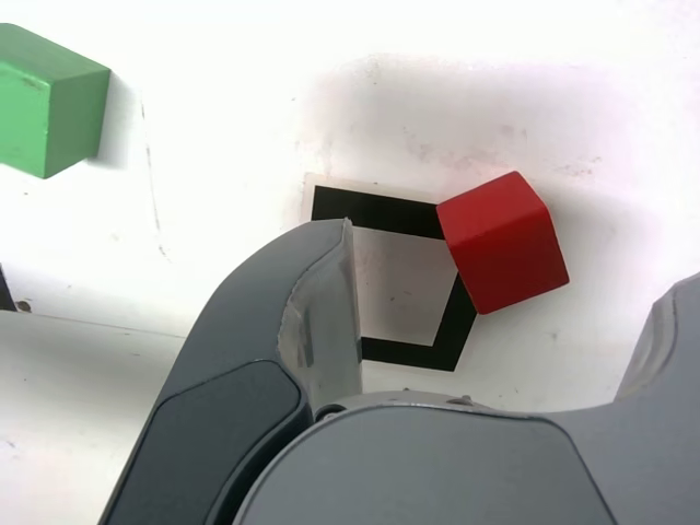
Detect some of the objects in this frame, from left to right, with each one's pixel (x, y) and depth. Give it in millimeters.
green block: [53, 97]; 150 mm
red cube: [500, 235]; 169 mm

